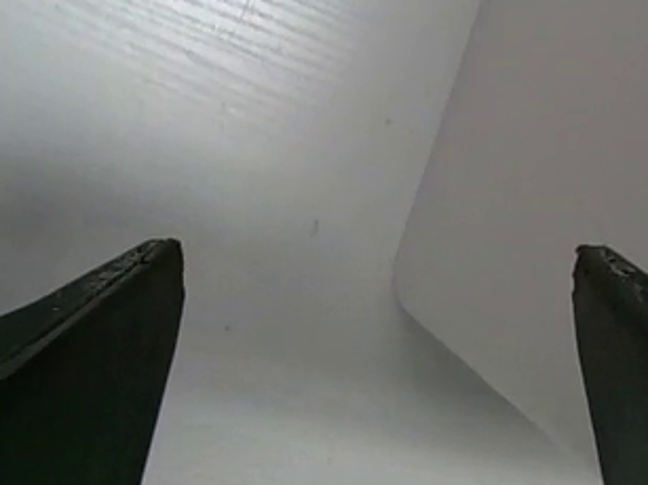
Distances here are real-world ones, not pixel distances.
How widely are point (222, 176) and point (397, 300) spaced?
92 millimetres

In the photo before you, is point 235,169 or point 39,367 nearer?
point 39,367

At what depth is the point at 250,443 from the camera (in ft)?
1.160

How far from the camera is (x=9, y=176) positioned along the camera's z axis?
1.005 feet

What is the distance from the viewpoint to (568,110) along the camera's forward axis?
253mm

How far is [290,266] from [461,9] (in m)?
0.128

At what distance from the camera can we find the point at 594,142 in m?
0.236

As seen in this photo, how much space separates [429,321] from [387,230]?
50 millimetres

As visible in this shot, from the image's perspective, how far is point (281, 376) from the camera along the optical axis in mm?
351

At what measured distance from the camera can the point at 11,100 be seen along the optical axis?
30.0 cm

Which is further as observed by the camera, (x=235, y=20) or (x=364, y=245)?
(x=364, y=245)

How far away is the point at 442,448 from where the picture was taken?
1.242ft

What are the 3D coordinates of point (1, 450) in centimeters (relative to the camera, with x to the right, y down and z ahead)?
(-3.3, 2.1, 9.1)

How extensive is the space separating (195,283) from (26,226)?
0.213 ft

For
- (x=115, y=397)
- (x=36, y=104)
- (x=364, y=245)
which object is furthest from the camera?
(x=364, y=245)

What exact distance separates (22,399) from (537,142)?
0.677ft

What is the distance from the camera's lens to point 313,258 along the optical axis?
34.2 cm

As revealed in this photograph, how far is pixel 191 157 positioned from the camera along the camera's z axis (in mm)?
321

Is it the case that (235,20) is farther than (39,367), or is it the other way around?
(235,20)

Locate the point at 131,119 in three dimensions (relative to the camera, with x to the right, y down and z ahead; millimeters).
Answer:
(-71, -46, 312)

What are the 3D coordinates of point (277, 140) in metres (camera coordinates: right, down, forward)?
(-0.018, -0.041, 0.328)

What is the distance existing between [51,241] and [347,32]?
13.7 centimetres

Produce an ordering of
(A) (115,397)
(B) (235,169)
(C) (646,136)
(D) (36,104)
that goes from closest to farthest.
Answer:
(A) (115,397) < (C) (646,136) < (D) (36,104) < (B) (235,169)
